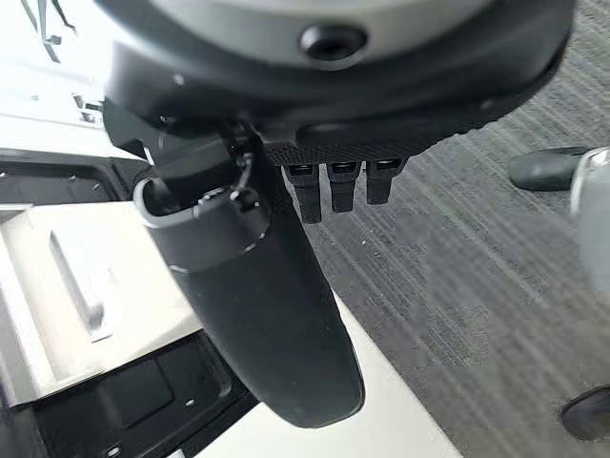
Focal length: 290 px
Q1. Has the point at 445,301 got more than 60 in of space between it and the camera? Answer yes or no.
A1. no

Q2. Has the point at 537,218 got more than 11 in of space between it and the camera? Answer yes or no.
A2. yes

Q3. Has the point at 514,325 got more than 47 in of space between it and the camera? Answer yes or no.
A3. no

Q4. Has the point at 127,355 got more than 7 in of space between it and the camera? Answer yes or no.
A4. yes

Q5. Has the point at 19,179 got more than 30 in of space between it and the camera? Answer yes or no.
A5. no

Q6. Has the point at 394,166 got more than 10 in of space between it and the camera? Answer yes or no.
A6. no

